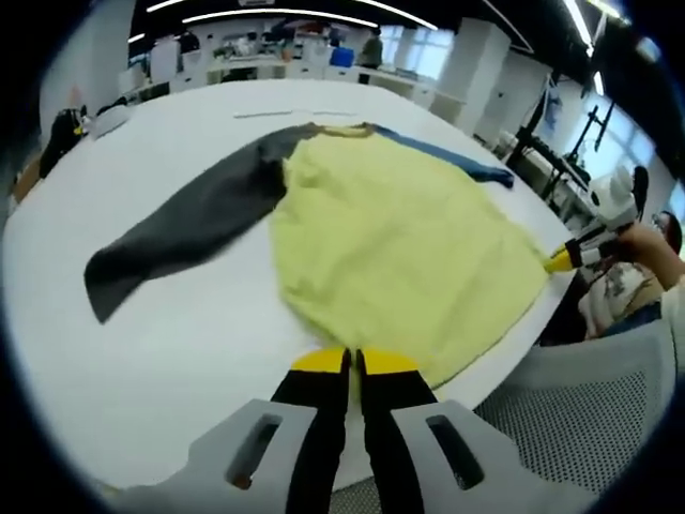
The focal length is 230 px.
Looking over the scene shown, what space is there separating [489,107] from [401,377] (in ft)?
17.00

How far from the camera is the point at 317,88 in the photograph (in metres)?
0.69

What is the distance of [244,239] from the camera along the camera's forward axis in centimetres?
18.6

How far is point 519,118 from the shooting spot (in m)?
2.79

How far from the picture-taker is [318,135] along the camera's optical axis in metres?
0.35

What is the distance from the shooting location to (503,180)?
429 millimetres

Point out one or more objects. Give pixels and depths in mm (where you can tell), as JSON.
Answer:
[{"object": "table", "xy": [161, 343]}, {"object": "shirt", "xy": [396, 241], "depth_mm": 220}]

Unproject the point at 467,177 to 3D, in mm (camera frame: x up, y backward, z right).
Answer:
(136, -353, 207)

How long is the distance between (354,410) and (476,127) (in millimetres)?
5235

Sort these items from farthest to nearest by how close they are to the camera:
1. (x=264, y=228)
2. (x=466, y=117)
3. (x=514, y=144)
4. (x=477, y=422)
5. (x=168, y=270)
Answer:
(x=466, y=117) → (x=514, y=144) → (x=264, y=228) → (x=168, y=270) → (x=477, y=422)

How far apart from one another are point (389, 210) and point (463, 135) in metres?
0.68

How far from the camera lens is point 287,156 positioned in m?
0.29

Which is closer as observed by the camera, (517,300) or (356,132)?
(517,300)

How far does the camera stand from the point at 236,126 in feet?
1.13

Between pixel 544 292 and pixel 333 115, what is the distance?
544 millimetres

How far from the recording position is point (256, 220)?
203 mm

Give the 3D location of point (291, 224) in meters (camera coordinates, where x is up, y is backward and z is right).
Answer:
(0.027, -0.208, -0.056)

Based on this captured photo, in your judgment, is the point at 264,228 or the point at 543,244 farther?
the point at 543,244
